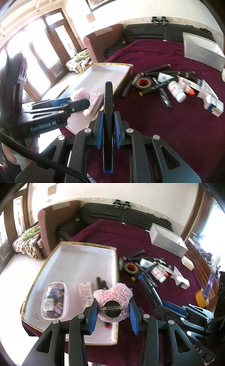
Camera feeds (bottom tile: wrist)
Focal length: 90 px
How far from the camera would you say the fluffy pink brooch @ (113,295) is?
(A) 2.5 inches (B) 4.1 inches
(B)
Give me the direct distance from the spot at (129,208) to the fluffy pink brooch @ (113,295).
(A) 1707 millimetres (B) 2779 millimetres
(A)
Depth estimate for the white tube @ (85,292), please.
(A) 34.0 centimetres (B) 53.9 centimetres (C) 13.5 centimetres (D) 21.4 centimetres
(D)
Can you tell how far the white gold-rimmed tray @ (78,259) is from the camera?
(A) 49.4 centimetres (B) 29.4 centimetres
(B)
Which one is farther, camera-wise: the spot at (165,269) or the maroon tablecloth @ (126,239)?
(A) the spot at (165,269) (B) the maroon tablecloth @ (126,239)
(B)
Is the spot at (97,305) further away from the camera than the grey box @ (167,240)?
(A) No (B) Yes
(A)
